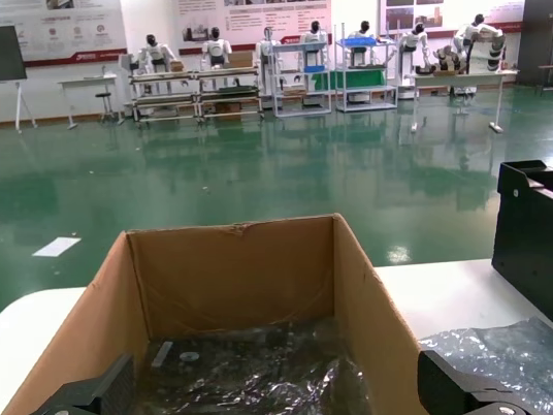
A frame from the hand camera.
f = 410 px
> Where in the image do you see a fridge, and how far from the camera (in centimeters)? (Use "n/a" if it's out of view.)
n/a
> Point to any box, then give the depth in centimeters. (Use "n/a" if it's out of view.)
(x=234, y=279), 46.5cm
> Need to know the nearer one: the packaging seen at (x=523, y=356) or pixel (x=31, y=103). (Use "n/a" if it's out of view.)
The packaging seen at (x=523, y=356).
